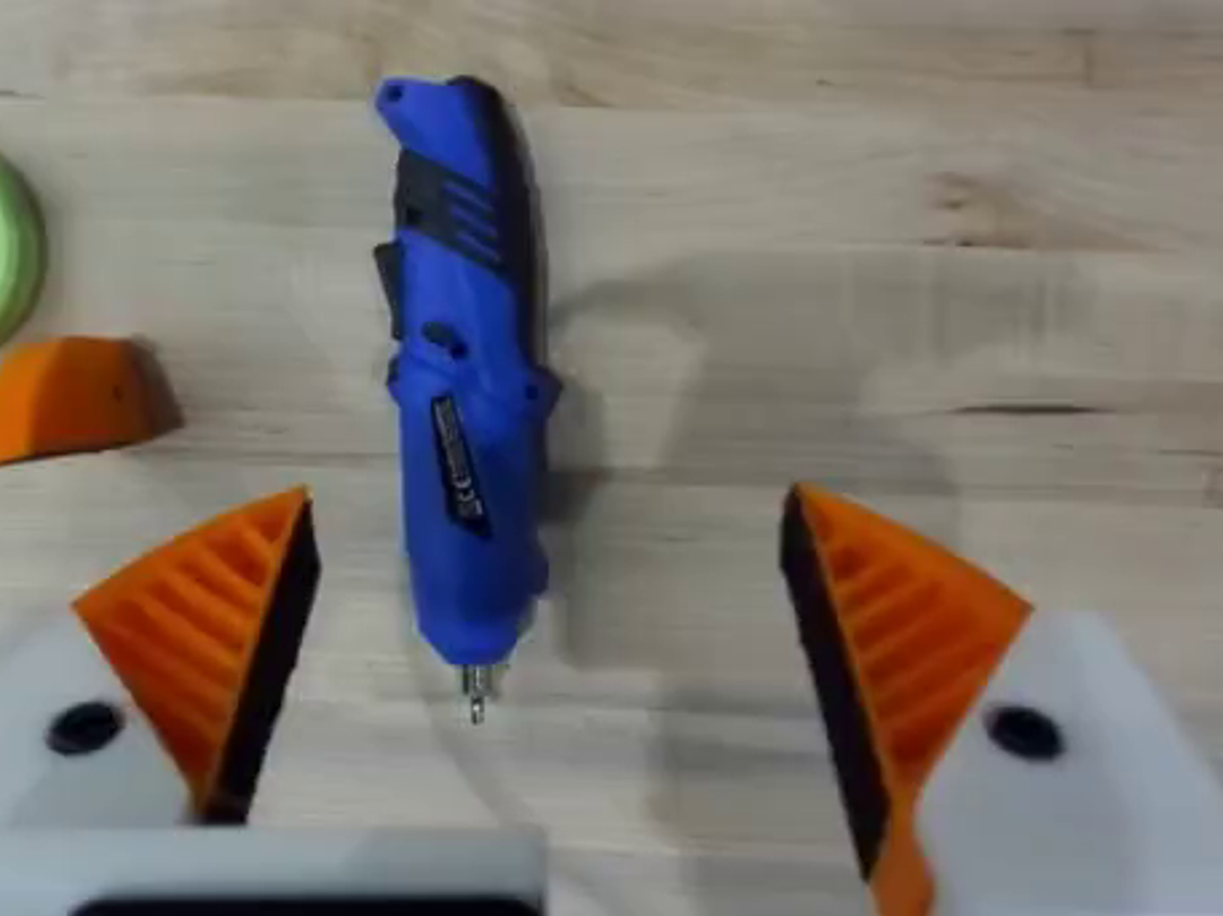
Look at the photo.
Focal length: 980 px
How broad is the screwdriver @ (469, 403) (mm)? About 60 mm.
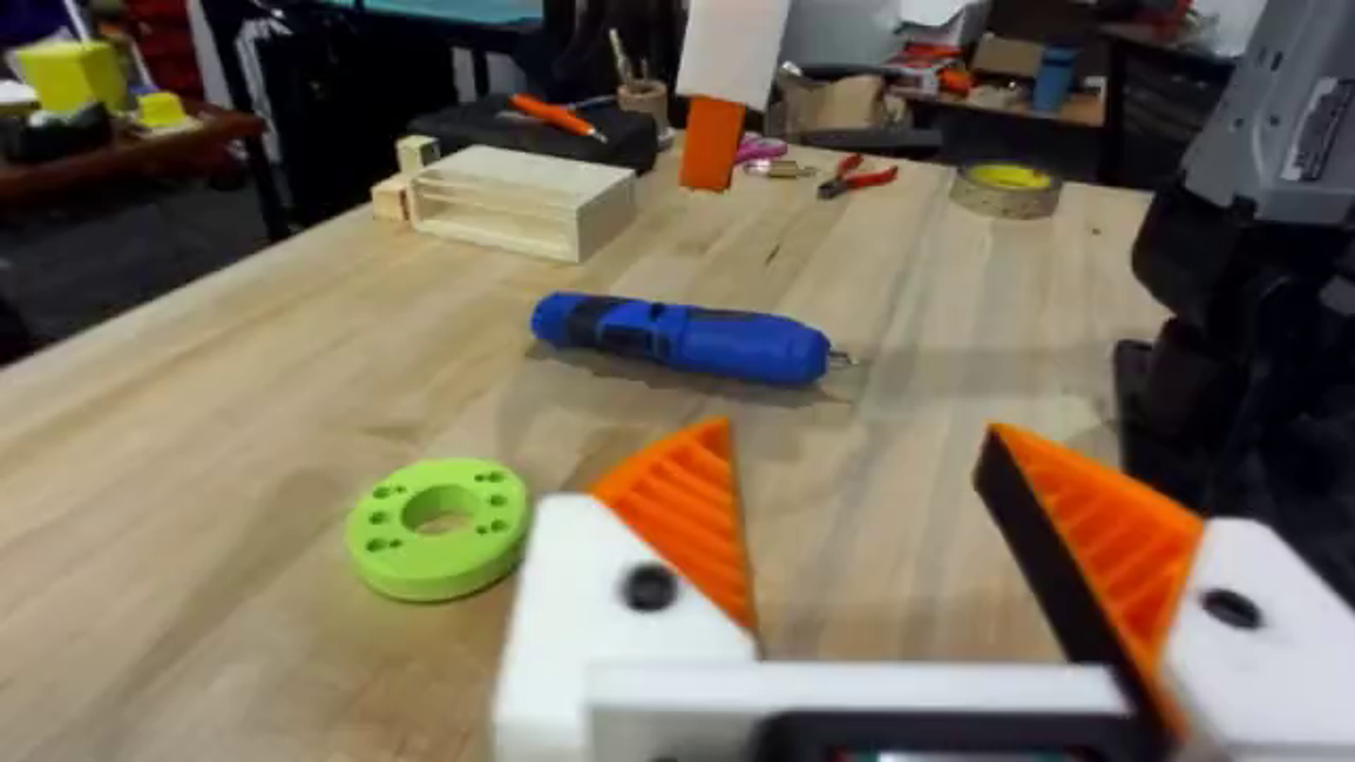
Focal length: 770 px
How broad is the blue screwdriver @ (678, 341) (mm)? About 45 mm.
